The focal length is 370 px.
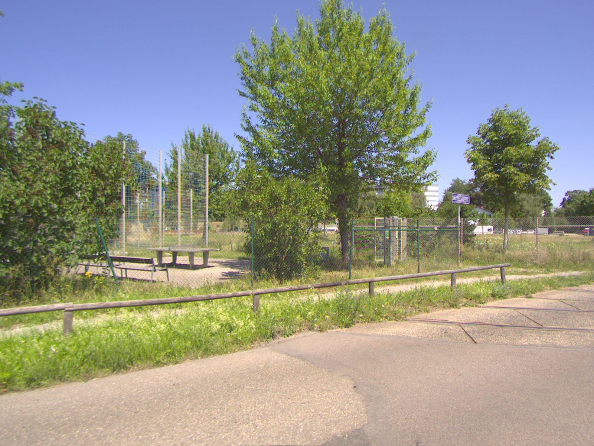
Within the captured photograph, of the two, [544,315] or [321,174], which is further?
[321,174]

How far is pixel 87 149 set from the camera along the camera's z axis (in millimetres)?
8445

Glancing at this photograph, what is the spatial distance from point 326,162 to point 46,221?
870 centimetres

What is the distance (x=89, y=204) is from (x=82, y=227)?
0.48 m

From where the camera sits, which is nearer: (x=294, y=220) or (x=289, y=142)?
(x=294, y=220)

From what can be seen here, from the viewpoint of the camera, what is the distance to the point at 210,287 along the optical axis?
27.8ft

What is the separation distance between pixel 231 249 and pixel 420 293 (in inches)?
583

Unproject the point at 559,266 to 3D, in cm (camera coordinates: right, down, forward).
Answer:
(1002, 159, 1440)

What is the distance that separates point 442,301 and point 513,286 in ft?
8.67

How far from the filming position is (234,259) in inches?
662

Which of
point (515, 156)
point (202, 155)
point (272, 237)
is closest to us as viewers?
point (272, 237)

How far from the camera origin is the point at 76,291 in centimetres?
781

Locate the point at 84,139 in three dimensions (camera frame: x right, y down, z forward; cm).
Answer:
(-491, -185, 827)

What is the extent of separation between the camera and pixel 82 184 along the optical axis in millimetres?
7966

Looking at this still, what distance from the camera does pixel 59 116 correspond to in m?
7.77

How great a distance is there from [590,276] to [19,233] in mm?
14363

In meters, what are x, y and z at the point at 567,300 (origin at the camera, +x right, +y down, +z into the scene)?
(5.62, 1.56, 7.86)

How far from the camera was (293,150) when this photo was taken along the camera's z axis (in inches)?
488

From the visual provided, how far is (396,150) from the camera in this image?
49.3ft

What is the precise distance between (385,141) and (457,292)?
6.11 metres

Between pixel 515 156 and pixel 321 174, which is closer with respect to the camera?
pixel 321 174

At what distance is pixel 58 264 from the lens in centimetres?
770

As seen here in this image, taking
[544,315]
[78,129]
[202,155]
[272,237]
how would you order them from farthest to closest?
[202,155]
[272,237]
[78,129]
[544,315]
